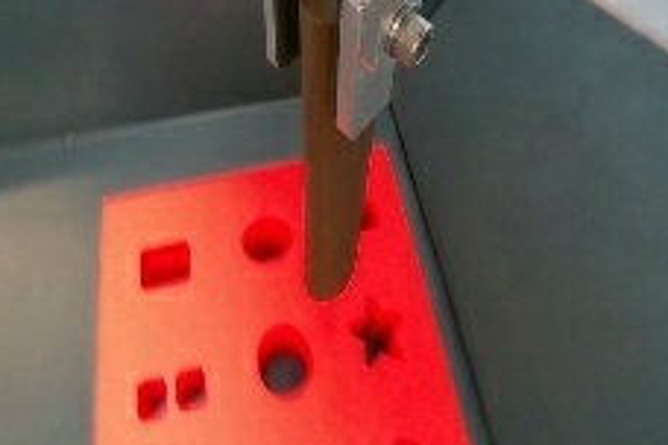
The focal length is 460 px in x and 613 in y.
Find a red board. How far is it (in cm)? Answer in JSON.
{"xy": [232, 402], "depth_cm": 29.0}
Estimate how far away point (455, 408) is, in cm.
29.5
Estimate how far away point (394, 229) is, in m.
0.35
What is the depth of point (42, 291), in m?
0.36
